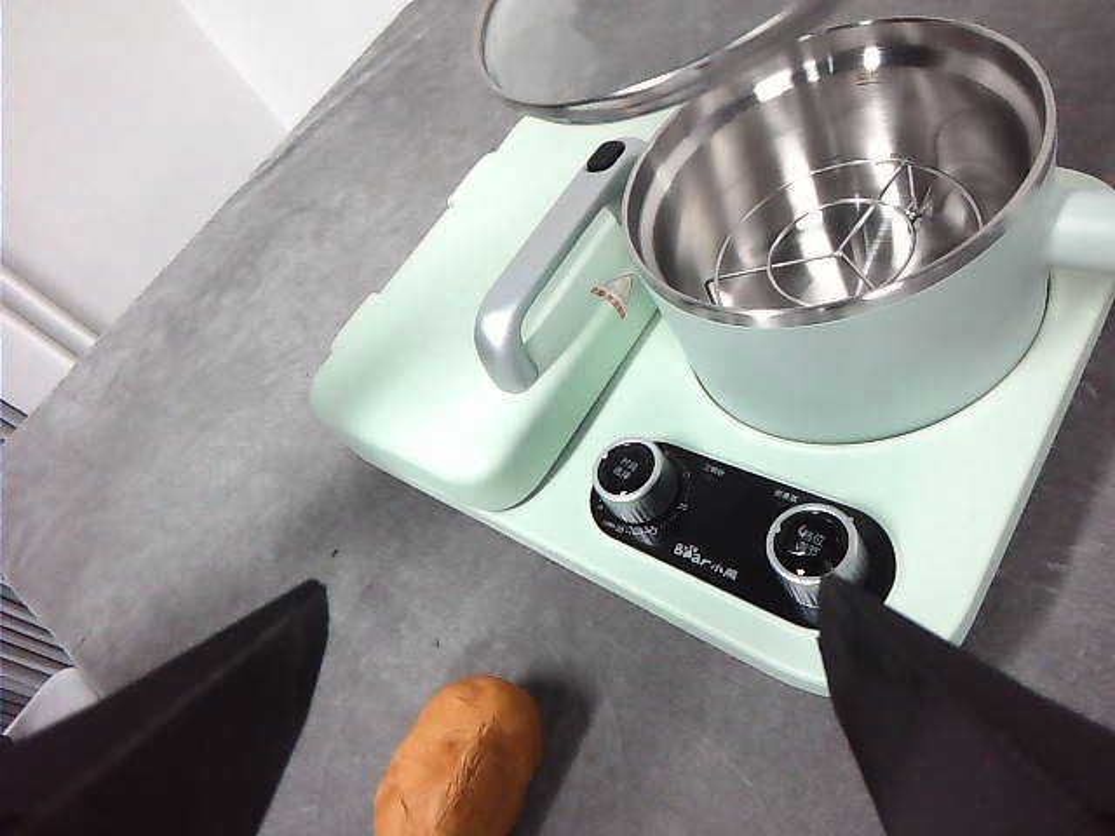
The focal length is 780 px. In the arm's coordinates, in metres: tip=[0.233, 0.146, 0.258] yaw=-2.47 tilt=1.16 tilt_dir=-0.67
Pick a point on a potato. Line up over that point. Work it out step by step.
Potato: pixel (462, 767)
Going straight down, the gripper lands: below the picture
Error right in the picture ≈ -0.141 m
Error up in the picture ≈ 0.049 m
Picture right, in the arm's axes = (cos(yaw), sin(yaw)) = (cos(-2.47), sin(-2.47)) = (-0.783, -0.622)
Picture up, in the arm's axes = (-sin(yaw), cos(yaw)) = (0.622, -0.783)
Move = error right * picture right + error up * picture up = -0.141 * (-0.783, -0.622) + 0.049 * (0.622, -0.783) = (0.141, 0.049) m
Target = tip + move = (0.233, 0.146) + (0.141, 0.049) = (0.374, 0.195) m
Length of the move = sqrt(0.141^2 + 0.049^2) = 0.149 m
Lined up to begin with (within 0.02 m)? 0.149 >= 0.02, so no
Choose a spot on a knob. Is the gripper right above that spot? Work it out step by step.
Knob: pixel (636, 474)
Going straight down, the gripper lands: below the picture
Error right in the picture ≈ -0.046 m
Error up in the picture ≈ 0.145 m
Picture right, in the arm's axes = (cos(yaw), sin(yaw)) = (cos(-2.47), sin(-2.47)) = (-0.783, -0.622)
Picture up, in the arm's axes = (-sin(yaw), cos(yaw)) = (0.622, -0.783)
Move = error right * picture right + error up * picture up = -0.046 * (-0.783, -0.622) + 0.145 * (0.622, -0.783) = (0.126, -0.085) m
Target = tip + move = (0.233, 0.146) + (0.126, -0.085) = (0.359, 0.061) m
Length of the move = sqrt(0.126^2 + (-0.085)^2) = 0.152 m
Lined up (within 0.02 m)? 0.152 >= 0.02, so no
